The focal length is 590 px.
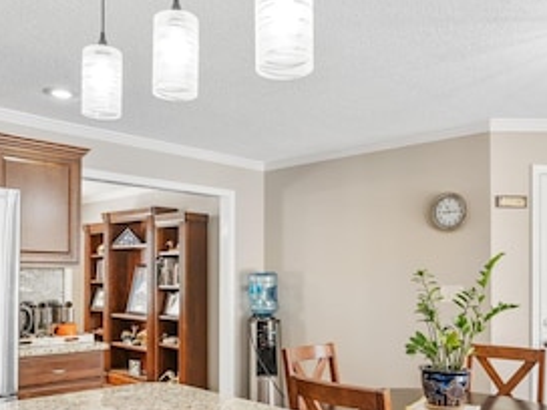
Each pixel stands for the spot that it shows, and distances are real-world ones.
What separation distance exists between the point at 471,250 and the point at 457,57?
1.63m

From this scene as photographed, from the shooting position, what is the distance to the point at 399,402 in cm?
268

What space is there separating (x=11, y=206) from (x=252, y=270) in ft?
8.55

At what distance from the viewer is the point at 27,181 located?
343 centimetres

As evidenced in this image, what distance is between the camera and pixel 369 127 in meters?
4.35

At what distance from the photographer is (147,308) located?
5.57 metres

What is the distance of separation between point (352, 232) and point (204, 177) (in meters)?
1.33

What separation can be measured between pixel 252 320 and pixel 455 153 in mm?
2157

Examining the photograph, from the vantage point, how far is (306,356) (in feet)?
9.61

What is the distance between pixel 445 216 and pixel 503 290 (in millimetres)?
663

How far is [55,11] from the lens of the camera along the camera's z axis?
2470mm

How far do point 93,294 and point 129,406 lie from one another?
16.7ft

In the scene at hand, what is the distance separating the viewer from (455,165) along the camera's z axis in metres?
4.37

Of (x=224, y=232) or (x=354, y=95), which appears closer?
(x=354, y=95)

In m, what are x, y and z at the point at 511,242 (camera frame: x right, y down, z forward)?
(1.63, 0.27, 4.12)

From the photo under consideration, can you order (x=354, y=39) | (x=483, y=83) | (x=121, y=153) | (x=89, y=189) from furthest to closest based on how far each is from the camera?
(x=89, y=189), (x=121, y=153), (x=483, y=83), (x=354, y=39)

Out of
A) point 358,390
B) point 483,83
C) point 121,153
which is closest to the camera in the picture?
point 358,390

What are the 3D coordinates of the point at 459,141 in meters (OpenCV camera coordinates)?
(1.32, -0.43, 4.37)

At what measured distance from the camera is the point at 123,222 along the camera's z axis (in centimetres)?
611

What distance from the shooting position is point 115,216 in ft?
20.1

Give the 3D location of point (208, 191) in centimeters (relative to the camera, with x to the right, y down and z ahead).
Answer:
(-57, -9, 506)

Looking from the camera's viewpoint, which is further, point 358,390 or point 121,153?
point 121,153

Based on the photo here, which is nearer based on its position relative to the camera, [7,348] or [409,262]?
[7,348]
